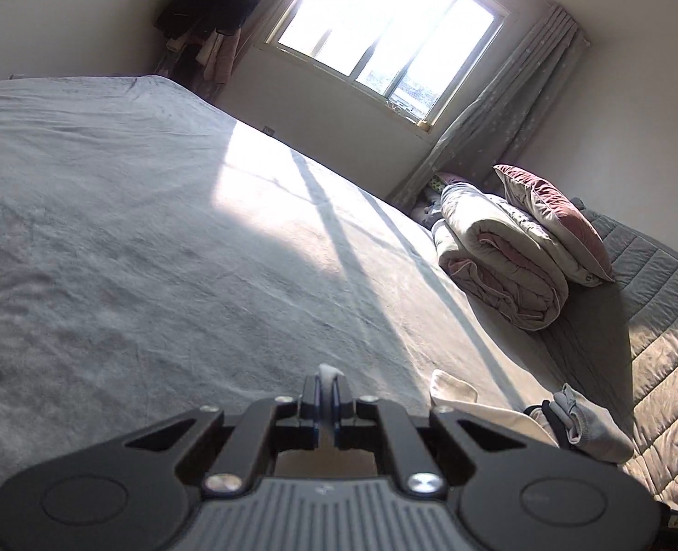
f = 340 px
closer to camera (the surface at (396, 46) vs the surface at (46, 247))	the surface at (46, 247)
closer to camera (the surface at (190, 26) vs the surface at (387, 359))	the surface at (387, 359)
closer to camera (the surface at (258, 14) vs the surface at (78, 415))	the surface at (78, 415)
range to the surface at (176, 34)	1.68 meters
